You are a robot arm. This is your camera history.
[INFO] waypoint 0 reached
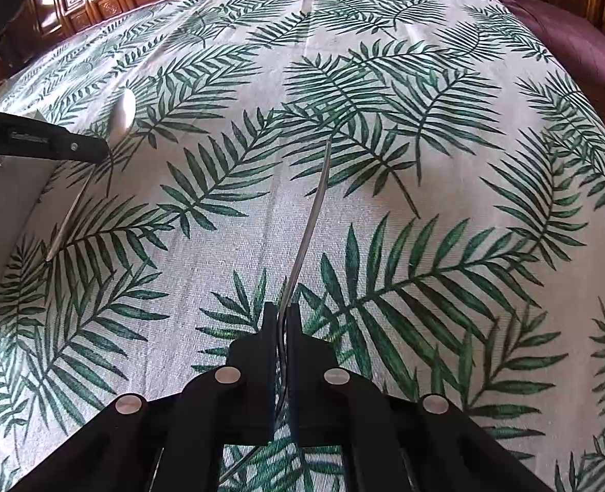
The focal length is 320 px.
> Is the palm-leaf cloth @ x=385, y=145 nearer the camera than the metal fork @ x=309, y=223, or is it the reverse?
The metal fork.
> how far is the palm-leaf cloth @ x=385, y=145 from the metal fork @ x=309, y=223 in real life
Around 7.5 centimetres.
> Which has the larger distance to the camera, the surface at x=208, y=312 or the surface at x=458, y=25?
The surface at x=458, y=25.
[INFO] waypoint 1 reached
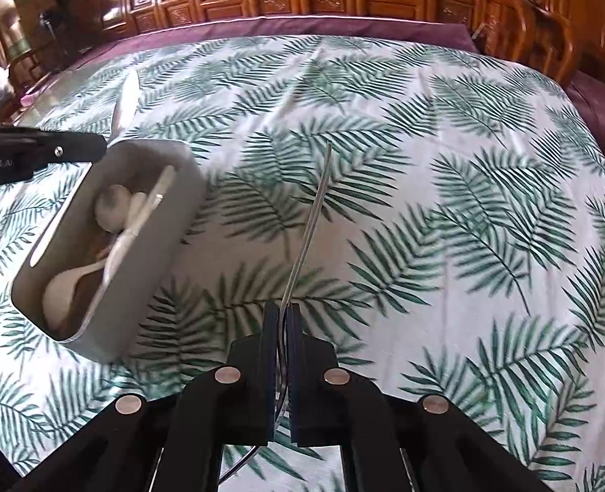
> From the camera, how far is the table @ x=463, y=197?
Around 27.7 centimetres.
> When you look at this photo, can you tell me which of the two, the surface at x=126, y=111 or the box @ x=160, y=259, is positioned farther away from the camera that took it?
The box @ x=160, y=259.
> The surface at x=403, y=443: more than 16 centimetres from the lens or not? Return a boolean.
False
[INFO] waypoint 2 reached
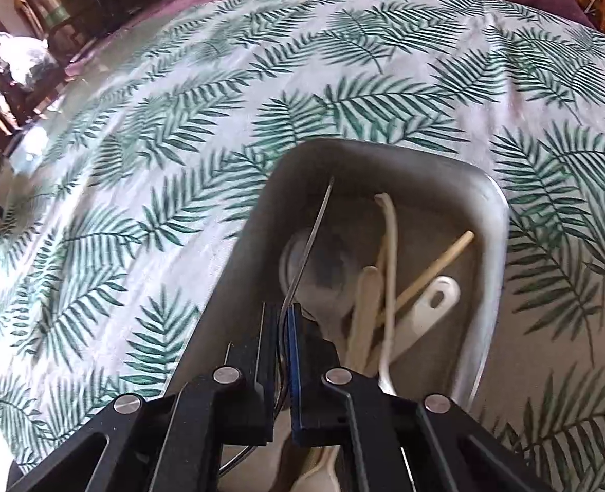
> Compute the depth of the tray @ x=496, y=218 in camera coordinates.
Around 13.3 centimetres.
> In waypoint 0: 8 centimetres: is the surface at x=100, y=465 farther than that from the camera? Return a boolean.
False
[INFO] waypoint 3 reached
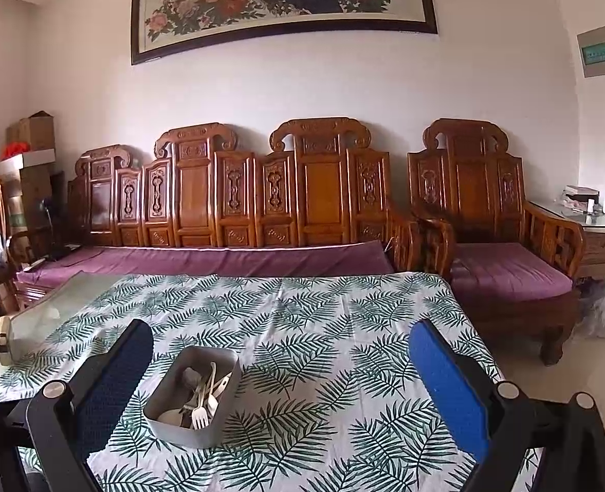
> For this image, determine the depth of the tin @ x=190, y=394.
Around 51.8 centimetres.
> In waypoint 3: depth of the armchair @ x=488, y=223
Around 150.0 centimetres.
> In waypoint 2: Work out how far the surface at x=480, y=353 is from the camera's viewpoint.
Around 10.6 centimetres.
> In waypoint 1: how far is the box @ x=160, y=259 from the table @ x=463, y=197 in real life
Around 28.2 centimetres.
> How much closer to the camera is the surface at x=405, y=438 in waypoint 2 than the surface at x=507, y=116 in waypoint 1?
28.1 centimetres.
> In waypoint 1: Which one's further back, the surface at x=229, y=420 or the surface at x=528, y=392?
The surface at x=528, y=392.
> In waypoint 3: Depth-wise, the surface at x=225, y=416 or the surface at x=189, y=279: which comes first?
The surface at x=225, y=416.
